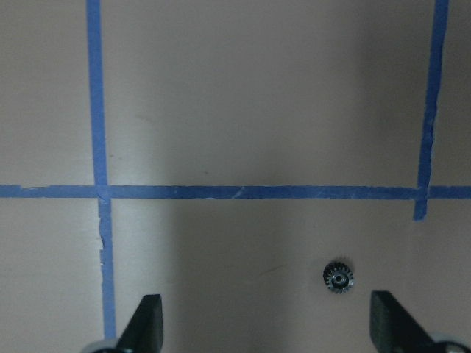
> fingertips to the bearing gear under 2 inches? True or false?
False.
